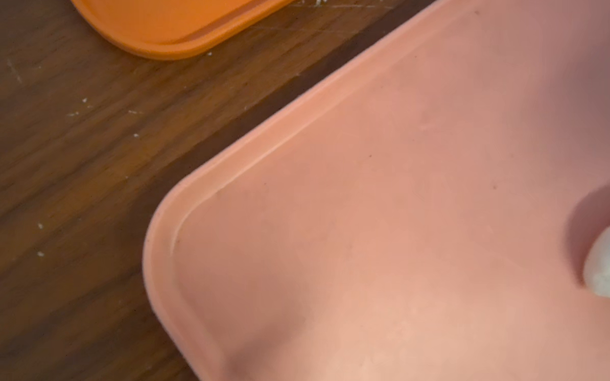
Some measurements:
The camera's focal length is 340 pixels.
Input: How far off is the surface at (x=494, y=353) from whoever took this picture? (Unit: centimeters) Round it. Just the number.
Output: 17
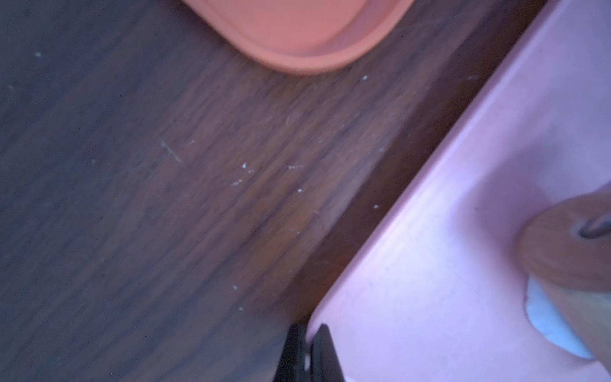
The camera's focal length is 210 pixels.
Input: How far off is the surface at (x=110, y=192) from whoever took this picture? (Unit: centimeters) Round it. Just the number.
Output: 8
